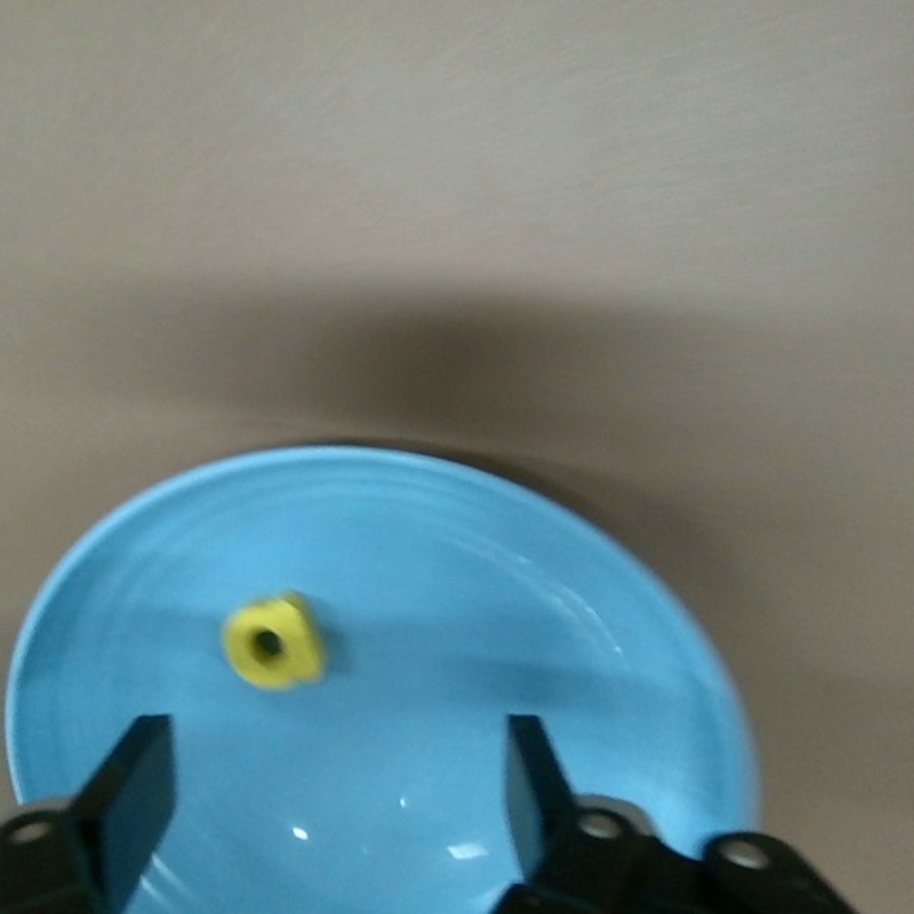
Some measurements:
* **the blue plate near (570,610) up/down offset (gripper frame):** 2.3 centimetres up
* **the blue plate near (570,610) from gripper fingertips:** 6.7 centimetres
